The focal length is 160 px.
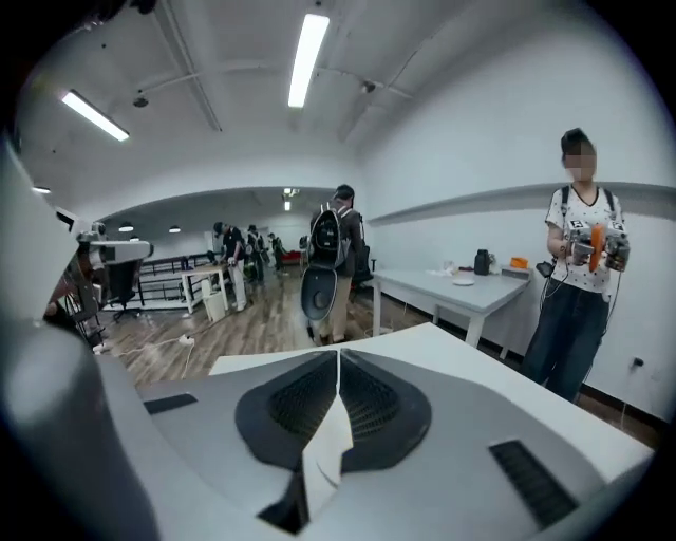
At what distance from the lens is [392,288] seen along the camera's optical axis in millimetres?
2756

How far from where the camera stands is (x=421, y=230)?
1.99 metres

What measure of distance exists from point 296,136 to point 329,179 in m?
1.08

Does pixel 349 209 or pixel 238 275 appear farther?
pixel 238 275

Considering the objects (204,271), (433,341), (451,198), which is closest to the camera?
(433,341)

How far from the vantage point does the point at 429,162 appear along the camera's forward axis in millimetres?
1552

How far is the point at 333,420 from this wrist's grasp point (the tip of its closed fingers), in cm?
19.9

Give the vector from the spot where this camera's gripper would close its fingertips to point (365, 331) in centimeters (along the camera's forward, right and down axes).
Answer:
(172.7, 32.9, 66.8)

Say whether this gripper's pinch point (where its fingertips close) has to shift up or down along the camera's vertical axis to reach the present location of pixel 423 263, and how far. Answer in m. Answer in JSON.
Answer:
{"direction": "up", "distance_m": 0.155}

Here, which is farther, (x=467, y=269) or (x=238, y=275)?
(x=238, y=275)

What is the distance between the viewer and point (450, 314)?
1.66 metres

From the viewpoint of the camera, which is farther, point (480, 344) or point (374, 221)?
point (374, 221)

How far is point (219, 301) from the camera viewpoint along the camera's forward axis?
6.842 ft

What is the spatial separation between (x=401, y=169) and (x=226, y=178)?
2984mm

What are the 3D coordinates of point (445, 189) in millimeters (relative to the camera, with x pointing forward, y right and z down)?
(1460, 1164, -894)

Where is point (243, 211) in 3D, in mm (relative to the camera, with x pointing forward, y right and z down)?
(4774, -3234, -2005)

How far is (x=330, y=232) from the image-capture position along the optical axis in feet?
4.24

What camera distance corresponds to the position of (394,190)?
2.25m

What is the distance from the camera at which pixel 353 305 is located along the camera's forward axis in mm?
2575

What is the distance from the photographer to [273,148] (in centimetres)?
245.3

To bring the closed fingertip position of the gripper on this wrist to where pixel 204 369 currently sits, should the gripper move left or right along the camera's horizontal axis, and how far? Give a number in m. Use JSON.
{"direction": "left", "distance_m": 1.242}

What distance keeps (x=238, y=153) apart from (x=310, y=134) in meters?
1.43

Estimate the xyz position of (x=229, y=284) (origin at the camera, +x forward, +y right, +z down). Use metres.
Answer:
(3.490, -2.689, 0.338)

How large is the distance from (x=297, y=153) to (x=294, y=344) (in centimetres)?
322.6

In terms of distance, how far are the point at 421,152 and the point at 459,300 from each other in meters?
1.94

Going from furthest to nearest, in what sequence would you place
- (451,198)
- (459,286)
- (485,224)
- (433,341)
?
(451,198), (485,224), (459,286), (433,341)

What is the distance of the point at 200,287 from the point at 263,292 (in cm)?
155.2
